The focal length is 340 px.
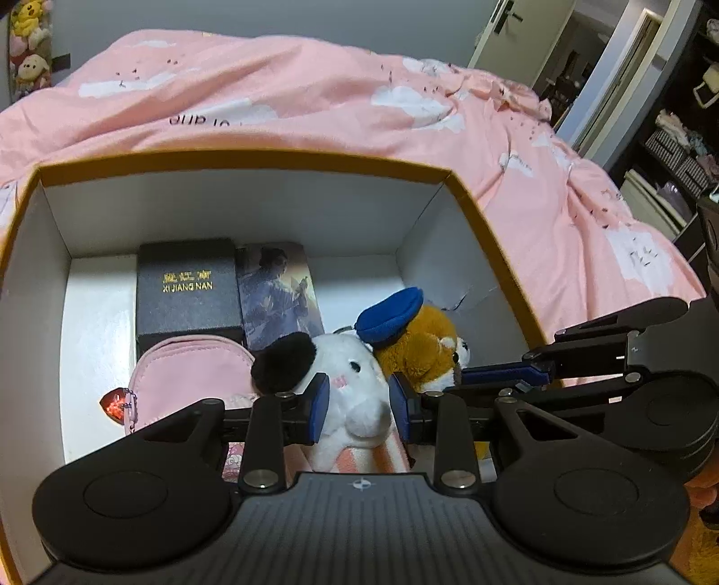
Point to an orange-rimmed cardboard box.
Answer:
(252, 159)

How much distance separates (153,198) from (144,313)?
7.4 centimetres

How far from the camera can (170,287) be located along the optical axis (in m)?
0.197

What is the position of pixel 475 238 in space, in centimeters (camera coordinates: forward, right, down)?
(23.0, 8.2, -4.5)

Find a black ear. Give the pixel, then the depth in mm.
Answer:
(285, 363), 162 mm

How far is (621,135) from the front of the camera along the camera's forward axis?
1391mm

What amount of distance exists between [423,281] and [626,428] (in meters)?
0.223

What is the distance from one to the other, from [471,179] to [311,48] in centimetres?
34.7

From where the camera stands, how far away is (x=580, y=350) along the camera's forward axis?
151mm

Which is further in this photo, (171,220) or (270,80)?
(270,80)

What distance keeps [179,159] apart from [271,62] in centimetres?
37.4

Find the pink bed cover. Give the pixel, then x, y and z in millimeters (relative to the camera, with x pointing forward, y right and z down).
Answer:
(314,99), at (426, -68, -296)

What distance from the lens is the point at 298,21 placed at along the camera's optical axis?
125.2cm

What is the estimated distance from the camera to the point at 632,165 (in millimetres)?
1464

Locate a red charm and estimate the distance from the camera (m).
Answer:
[114, 405], 0.148 m

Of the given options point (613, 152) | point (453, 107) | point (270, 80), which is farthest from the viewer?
point (613, 152)

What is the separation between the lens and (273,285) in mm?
238

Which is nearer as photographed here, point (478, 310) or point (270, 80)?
point (478, 310)

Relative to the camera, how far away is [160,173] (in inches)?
6.43

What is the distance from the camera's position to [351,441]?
16.4cm

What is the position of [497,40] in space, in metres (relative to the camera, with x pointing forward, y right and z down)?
(1.393, 0.792, -1.522)

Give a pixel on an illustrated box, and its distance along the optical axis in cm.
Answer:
(279, 293), 23.6 cm
